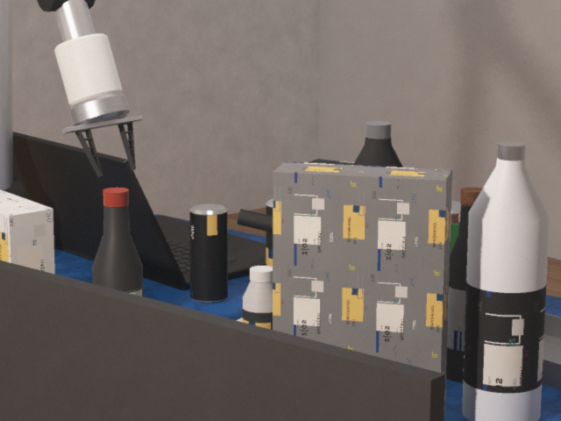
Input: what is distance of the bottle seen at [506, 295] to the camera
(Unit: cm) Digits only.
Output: 167
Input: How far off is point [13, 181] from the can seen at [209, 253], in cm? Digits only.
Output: 34
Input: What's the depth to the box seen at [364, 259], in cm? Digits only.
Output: 165
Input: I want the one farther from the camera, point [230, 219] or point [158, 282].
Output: point [230, 219]
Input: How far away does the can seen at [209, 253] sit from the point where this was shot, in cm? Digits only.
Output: 214
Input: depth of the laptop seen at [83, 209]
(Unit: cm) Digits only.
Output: 229
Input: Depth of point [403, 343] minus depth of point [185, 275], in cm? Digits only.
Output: -59
